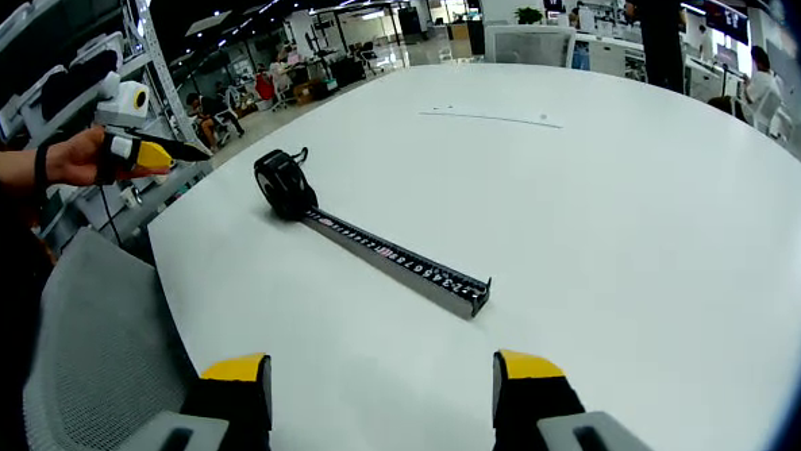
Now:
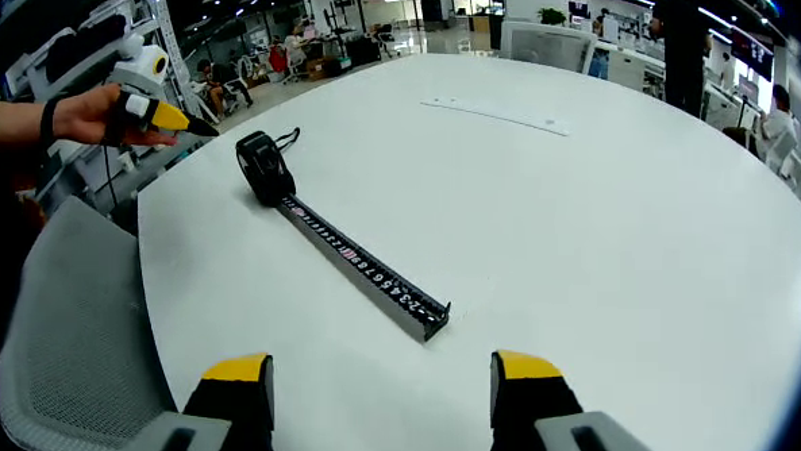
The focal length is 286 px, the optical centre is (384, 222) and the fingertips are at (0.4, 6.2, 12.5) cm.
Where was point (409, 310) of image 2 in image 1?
[454, 292]
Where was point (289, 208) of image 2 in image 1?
[315, 220]
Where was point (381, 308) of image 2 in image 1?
[423, 295]
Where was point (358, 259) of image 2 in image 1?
[395, 255]
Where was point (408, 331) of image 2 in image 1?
[453, 311]
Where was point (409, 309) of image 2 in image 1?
[453, 291]
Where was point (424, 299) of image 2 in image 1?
[465, 280]
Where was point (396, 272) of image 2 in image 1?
[434, 261]
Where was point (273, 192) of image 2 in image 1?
[296, 206]
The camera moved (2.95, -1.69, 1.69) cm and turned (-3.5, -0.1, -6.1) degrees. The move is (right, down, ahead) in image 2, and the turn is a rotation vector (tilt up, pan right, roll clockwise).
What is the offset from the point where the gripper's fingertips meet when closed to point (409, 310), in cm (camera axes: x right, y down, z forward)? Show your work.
In image 1: (454, 292)
Lens distortion: small
Without the rotation = (454, 292) rotated by (3.5, 0.1, 6.1) degrees = (447, 281)
Parallax in x = 447 - 409 = 38 px
Pixels from centre = 447 - 384 = 63 px
Depth = (focal length * move right - pixels from centre * move ahead) / parallax = (286 * 2.95 - 63 * 1.69) / 38 = (843.7 - 106.47) / 38 = 737.23 / 38 = 19.4 cm
Right of the camera ≈ 1.8 cm
Down from the camera ≈ 6.2 cm
From the fingertips = (right, down, depth) - fingertips = (1.8, 6.2, 19.4) - (0.4, 6.2, 12.5) = (1.4, 0.0, 6.9) cm
Would the fingertips close on that exact spot? no
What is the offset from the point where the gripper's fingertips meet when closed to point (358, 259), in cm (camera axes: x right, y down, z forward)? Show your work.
In image 1: (395, 255)
Lens distortion: small
Without the rotation = (395, 255) rotated by (3.5, 0.1, 6.1) degrees = (393, 238)
Parallax in x = 393 - 358 = 35 px
Pixels from centre = 393 - 384 = 9 px
Depth = (focal length * move right - pixels from centre * move ahead) / parallax = (286 * 2.95 - 9 * 1.69) / 35 = (843.7 - 15.21) / 35 = 828.49 / 35 = 23.7 cm
Right of the camera = (x - centre x) * depth / focal length = (358 - 384) * 23.7 / 286 = -2.2 cm
Down from the camera = (y - centre y) * depth / focal length = (259 - 222) * 23.7 / 286 = 3.1 cm
From the fingertips = (right, down, depth) - fingertips = (-2.2, 3.1, 23.7) - (0.4, 6.2, 12.5) = (-2.6, -3.1, 11.2) cm
Would the fingertips close on that exact spot? no
